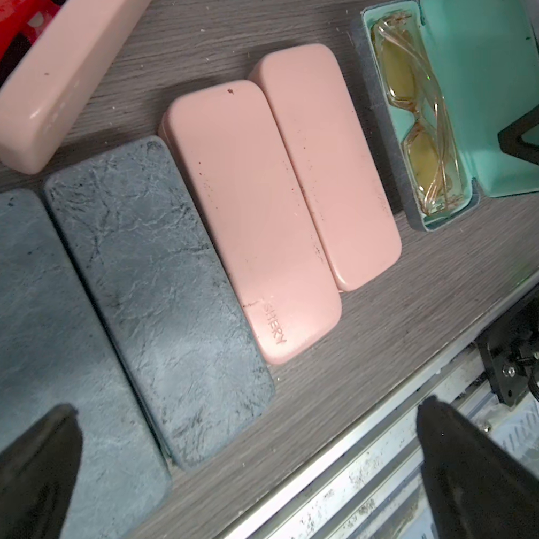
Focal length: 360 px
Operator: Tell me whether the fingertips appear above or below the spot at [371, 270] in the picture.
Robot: In the picture, the fingertips are below the spot at [371, 270].
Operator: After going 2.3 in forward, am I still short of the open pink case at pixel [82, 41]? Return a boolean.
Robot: True
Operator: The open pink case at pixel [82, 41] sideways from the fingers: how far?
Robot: Just about 2.4 in to the left.
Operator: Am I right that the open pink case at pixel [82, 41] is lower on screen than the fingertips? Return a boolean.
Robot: False.
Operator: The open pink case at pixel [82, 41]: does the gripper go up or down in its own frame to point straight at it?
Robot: Move up.
